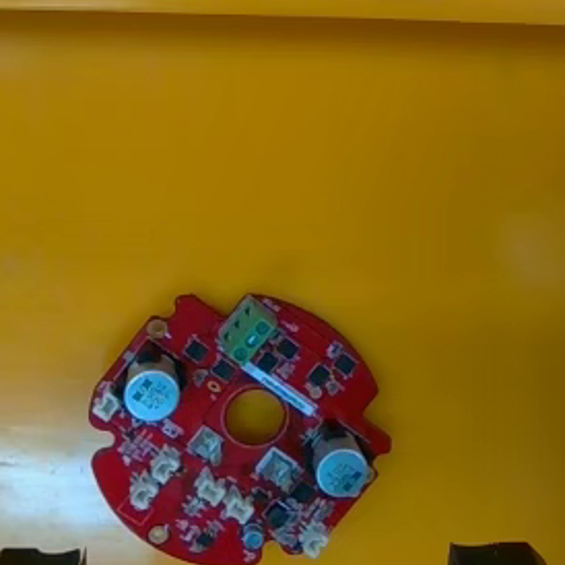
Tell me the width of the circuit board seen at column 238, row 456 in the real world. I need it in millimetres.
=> Approximately 90 mm.
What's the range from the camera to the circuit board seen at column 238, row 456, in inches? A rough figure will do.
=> Approximately 10 in.
